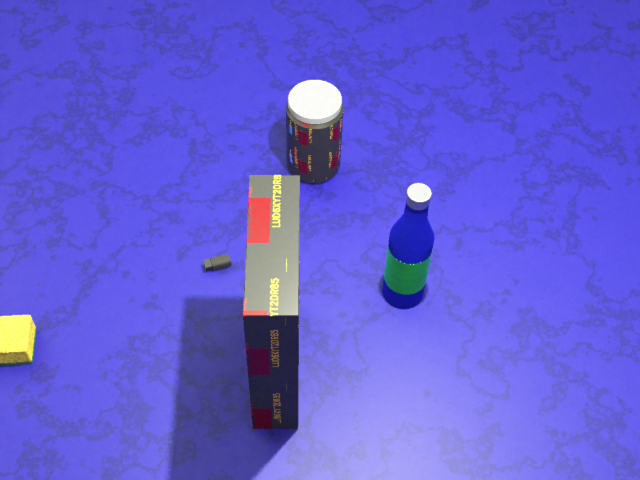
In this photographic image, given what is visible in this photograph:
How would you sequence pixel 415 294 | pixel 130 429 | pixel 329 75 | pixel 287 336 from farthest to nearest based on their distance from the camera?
pixel 329 75 → pixel 415 294 → pixel 130 429 → pixel 287 336

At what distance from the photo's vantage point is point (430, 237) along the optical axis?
126.8 cm

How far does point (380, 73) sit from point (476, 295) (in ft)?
1.52

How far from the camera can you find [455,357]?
4.384 feet

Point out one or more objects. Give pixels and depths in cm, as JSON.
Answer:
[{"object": "plug", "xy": [217, 262], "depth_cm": 140.0}, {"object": "bottle", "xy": [409, 251], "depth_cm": 126.5}]

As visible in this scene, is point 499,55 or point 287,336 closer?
point 287,336

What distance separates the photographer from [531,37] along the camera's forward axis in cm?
171.4

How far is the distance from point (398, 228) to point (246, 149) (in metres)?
0.39

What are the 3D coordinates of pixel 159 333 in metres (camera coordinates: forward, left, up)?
(1.349, 0.224, -0.131)

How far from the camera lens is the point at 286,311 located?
1.04 m

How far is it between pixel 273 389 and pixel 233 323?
20.7cm

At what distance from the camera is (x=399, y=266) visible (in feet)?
4.26

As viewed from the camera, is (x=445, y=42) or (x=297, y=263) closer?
(x=297, y=263)

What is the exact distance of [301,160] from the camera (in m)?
1.47

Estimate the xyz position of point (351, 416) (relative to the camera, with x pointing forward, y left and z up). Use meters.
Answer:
(1.281, -0.042, -0.234)

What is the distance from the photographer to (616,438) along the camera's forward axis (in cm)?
127.1

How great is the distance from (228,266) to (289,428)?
271 millimetres

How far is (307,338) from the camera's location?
134.9 centimetres
